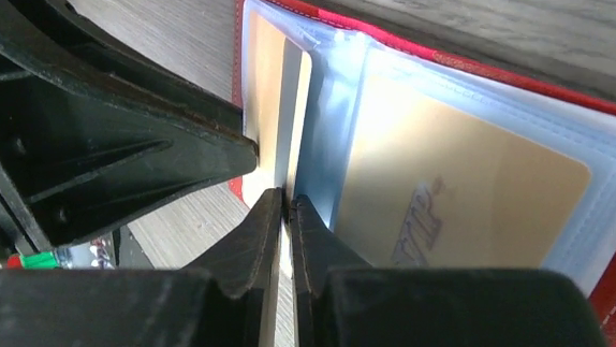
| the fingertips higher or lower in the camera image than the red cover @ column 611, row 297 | higher |
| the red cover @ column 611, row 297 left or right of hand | right |
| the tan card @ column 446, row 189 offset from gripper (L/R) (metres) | right: 0.042 |
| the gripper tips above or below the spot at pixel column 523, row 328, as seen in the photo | above |
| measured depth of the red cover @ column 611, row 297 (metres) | 0.087 |
